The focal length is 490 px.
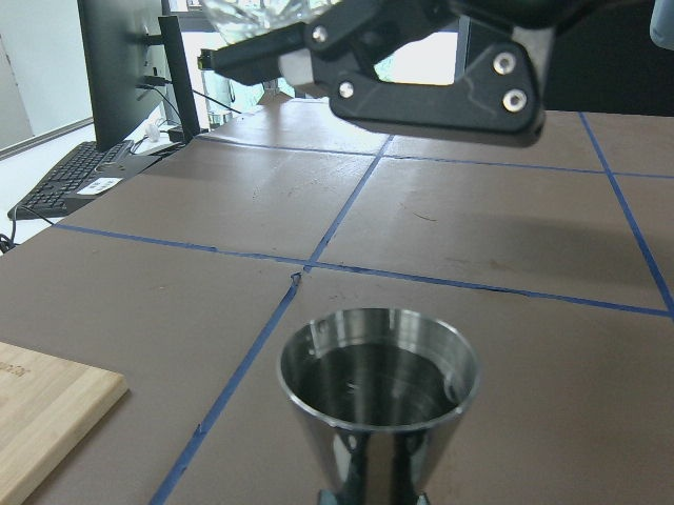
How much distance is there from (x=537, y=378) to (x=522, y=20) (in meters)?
0.357

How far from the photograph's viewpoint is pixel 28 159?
1.253 meters

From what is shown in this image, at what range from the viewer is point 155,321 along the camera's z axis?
51.3 cm

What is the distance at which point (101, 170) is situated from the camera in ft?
3.371

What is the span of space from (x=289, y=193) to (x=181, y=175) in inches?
8.55

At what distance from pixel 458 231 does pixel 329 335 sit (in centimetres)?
47.9

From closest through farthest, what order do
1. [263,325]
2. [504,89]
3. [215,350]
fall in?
1. [504,89]
2. [215,350]
3. [263,325]

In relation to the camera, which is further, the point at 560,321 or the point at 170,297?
the point at 170,297

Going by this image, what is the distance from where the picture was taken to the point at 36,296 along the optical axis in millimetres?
558

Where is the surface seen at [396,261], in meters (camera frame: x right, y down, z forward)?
(0.072, 0.007, 0.600)

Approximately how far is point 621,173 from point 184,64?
0.894 metres

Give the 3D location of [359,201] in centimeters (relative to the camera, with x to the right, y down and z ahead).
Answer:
(3.4, -8.3, 75.4)

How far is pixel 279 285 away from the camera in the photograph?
1.845 feet

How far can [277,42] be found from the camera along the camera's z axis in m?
0.184

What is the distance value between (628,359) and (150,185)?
728 mm

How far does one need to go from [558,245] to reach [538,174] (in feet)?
0.815

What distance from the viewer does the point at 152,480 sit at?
1.161ft

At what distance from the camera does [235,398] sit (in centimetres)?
41.9

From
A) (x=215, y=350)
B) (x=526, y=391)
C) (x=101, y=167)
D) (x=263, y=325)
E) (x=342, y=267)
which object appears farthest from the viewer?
(x=101, y=167)

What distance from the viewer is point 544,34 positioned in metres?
0.146

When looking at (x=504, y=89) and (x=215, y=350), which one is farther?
(x=215, y=350)

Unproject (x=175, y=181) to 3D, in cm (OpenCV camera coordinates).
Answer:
(-27.9, -12.8, 84.4)

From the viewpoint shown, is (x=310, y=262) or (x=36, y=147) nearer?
(x=310, y=262)
